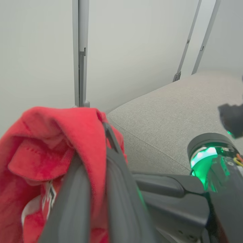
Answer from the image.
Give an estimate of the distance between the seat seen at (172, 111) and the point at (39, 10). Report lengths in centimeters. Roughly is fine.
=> Around 54 cm
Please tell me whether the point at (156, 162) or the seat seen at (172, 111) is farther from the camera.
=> The seat seen at (172, 111)
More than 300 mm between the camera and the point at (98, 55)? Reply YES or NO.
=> YES
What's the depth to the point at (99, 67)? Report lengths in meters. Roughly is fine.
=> Around 0.78 m
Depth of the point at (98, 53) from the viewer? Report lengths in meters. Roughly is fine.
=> Around 0.74 m
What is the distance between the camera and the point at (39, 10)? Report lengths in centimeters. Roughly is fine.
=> Around 47 cm
